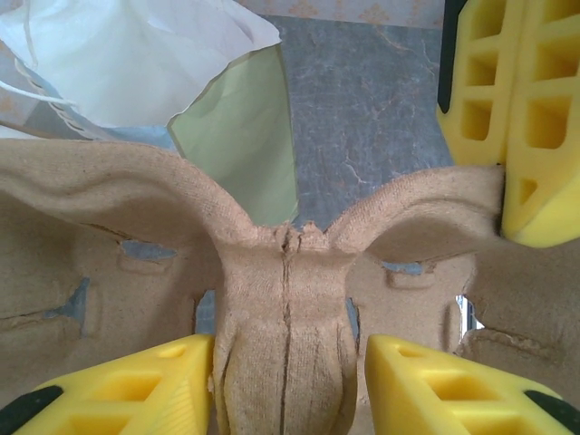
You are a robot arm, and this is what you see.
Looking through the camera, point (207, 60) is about 339 millimeters away.
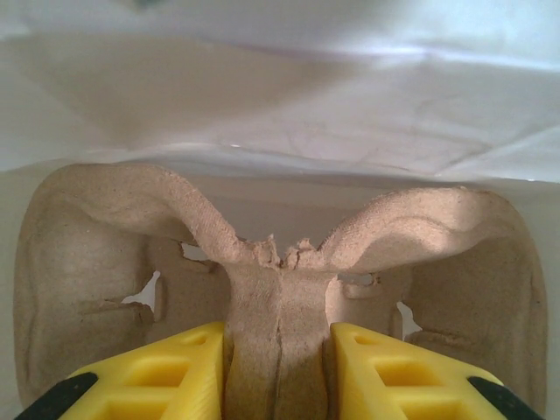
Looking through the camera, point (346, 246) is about 73 millimeters away.
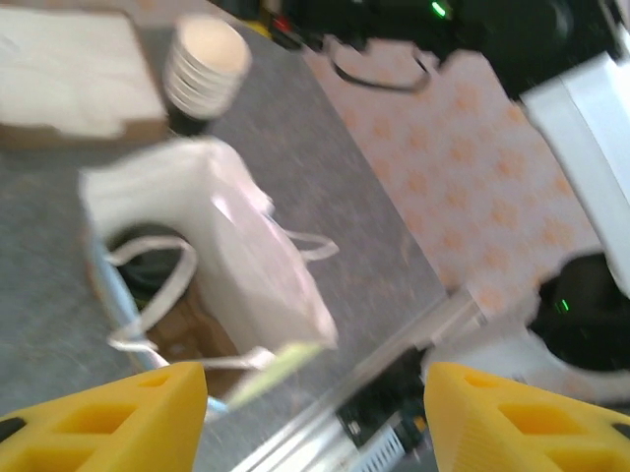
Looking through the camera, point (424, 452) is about 619 millimeters away.
